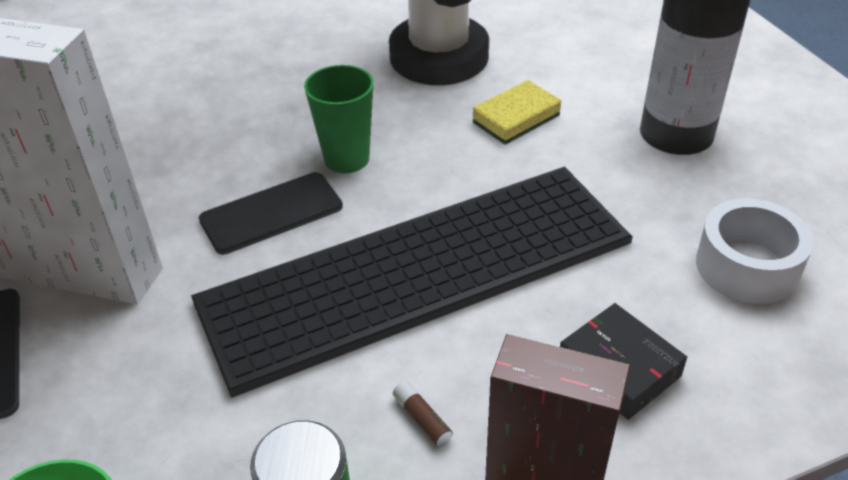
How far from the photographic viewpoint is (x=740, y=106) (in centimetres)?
108.4

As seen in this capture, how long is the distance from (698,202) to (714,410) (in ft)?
0.909

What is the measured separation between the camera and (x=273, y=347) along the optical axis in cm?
80.6

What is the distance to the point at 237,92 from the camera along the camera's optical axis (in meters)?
1.131

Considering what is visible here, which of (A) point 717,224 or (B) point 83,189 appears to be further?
(A) point 717,224

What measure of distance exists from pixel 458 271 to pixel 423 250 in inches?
1.82

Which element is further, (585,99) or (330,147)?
(585,99)

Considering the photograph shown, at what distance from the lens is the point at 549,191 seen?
951mm

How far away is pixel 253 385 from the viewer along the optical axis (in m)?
0.783

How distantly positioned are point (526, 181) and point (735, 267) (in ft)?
0.810

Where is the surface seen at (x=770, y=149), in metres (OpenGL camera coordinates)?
(0.406, 0.106, -1.022)

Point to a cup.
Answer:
[342, 119]

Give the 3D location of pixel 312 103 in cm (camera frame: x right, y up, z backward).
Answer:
(-12.1, 14.8, -94.2)

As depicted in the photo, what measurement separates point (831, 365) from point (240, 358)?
0.539 metres

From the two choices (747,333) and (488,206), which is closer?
(747,333)

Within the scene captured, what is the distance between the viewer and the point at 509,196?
0.951 meters

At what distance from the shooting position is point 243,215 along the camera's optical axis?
0.947 m

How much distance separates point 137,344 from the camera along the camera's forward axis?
2.724 ft
